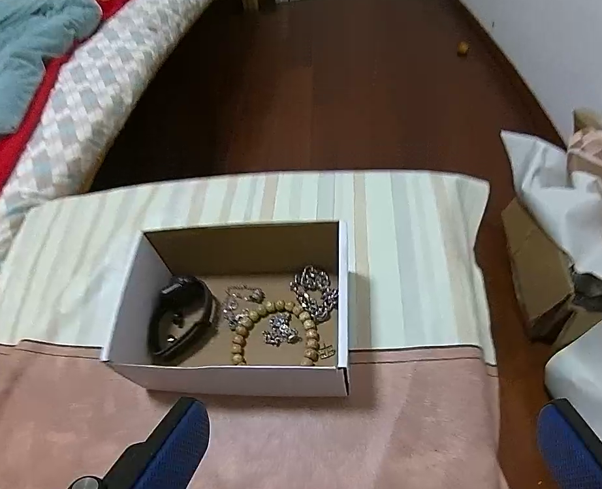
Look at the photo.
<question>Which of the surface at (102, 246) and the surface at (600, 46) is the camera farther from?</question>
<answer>The surface at (600, 46)</answer>
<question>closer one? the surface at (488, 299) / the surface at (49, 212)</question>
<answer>The surface at (49, 212)</answer>
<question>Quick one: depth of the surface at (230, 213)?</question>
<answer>42.8 cm</answer>
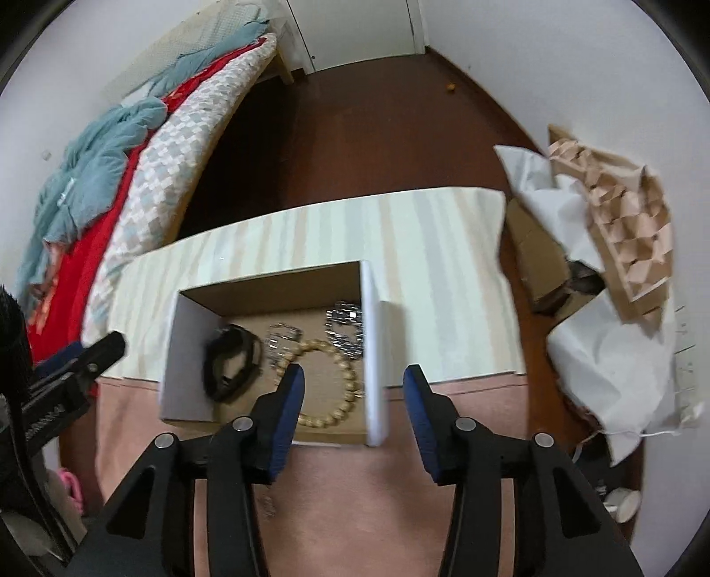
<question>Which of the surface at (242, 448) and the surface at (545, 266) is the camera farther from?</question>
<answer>The surface at (545, 266)</answer>
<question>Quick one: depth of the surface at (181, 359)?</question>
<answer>20.8 cm</answer>
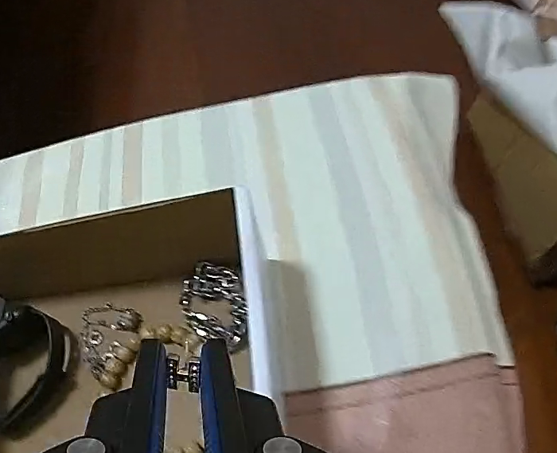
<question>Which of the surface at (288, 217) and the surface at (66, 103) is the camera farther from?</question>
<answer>The surface at (66, 103)</answer>
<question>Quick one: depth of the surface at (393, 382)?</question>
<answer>23.3 cm</answer>
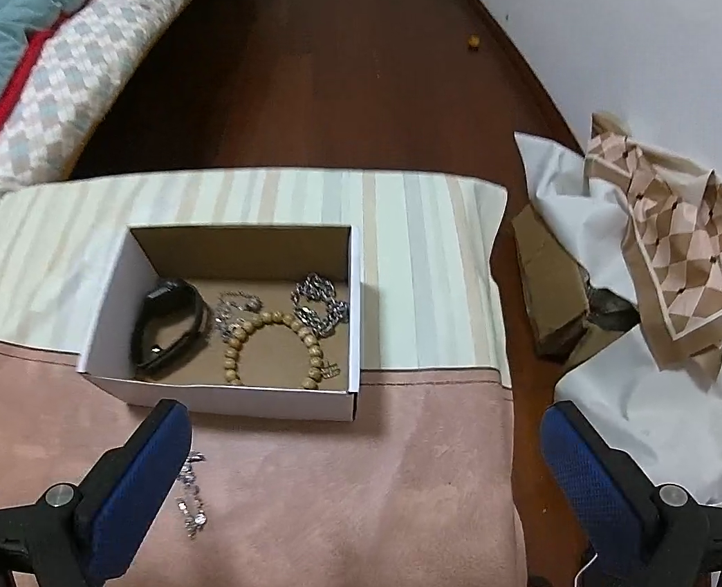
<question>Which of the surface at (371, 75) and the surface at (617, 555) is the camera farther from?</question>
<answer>The surface at (371, 75)</answer>
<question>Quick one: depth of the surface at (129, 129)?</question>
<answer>113.0 cm</answer>
